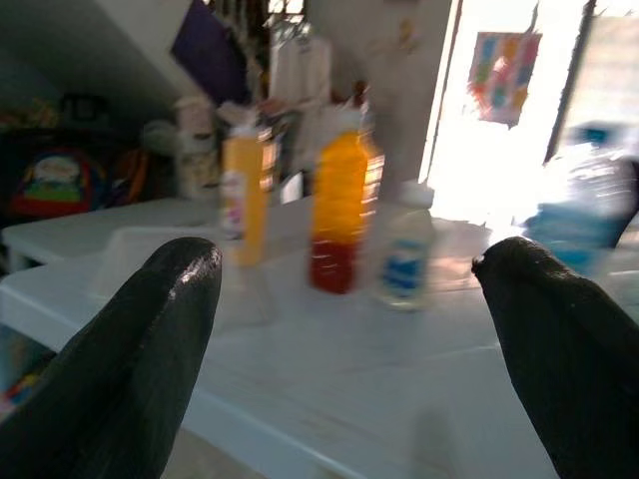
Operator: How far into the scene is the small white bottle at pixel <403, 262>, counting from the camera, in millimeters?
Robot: 413 mm.
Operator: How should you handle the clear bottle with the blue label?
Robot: Grip it gently around the middle and keep it upright so that nothing spills.
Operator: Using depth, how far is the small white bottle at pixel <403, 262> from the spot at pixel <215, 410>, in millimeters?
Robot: 233 mm.
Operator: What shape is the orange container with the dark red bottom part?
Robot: A tall bottle shape
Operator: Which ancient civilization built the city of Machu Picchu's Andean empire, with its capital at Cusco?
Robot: The Inca built that empire, with Cusco as its capital.
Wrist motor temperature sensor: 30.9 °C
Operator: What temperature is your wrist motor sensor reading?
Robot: 30.9 °C
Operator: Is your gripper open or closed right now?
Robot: My gripper is open, with its two dark fingers spread wide apart.
